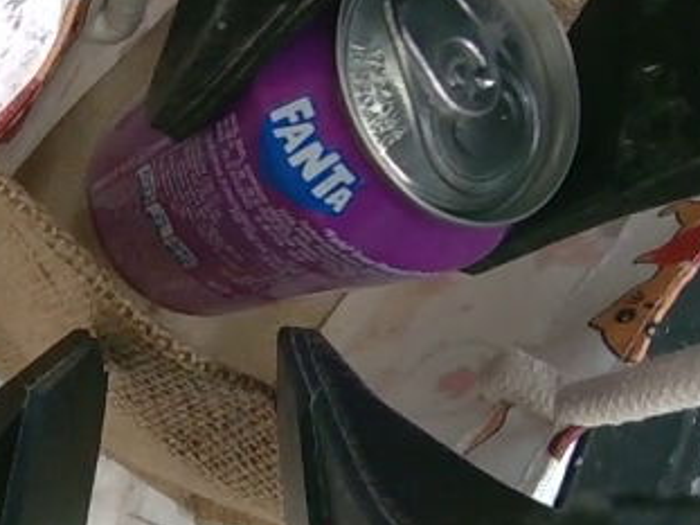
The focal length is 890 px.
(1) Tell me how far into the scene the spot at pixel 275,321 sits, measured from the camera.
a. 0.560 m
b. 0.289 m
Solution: b
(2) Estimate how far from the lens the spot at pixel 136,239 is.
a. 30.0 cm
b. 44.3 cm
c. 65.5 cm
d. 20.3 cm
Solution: d
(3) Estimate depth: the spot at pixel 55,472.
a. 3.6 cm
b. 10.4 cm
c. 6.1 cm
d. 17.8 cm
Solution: b
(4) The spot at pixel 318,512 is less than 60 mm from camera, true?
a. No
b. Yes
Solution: a
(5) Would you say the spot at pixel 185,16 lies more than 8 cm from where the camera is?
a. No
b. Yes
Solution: b
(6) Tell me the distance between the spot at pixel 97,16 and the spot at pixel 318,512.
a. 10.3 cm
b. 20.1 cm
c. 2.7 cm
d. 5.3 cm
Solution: a
